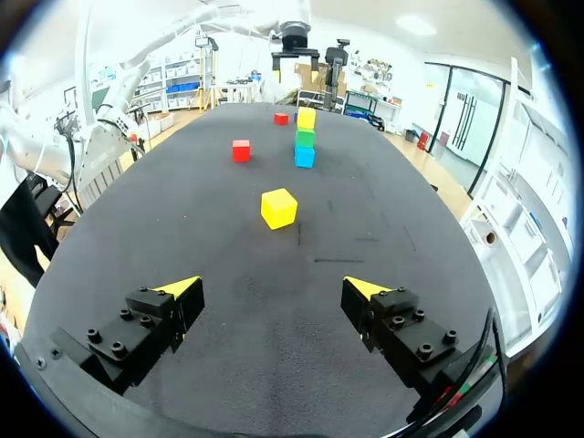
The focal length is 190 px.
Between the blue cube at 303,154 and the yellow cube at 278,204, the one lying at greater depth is the blue cube.
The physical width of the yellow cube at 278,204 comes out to 43 mm.
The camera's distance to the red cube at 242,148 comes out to 319 mm.
